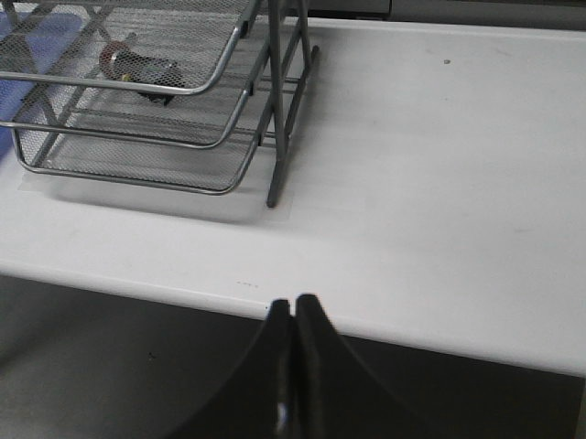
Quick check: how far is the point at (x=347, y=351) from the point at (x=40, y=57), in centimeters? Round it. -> Around 45 cm
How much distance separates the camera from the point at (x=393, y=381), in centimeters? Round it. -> Around 109 cm
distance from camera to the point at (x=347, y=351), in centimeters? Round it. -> Around 8 cm
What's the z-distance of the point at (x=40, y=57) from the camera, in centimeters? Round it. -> Around 42 cm
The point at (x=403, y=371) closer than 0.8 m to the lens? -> No
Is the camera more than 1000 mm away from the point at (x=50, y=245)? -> No
